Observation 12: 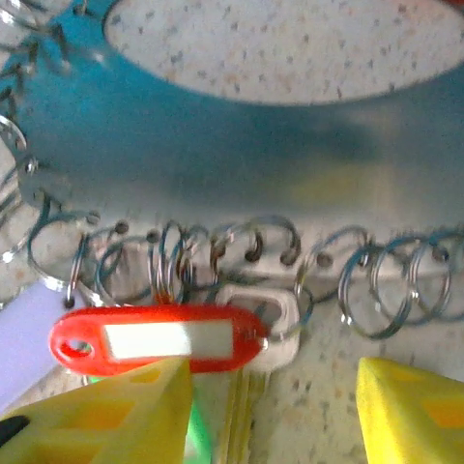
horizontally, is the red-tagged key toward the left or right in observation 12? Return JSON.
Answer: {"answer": "left"}
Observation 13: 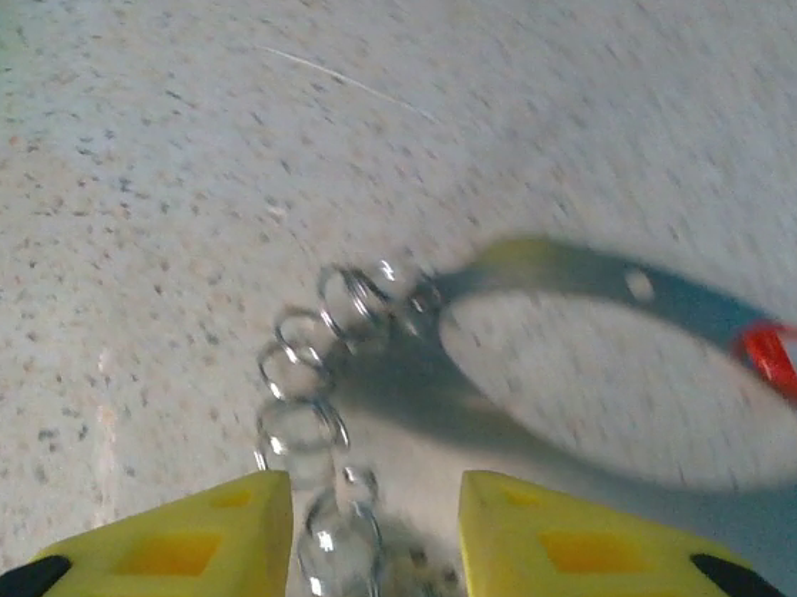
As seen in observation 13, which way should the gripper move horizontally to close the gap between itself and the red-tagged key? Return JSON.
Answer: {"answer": "right"}
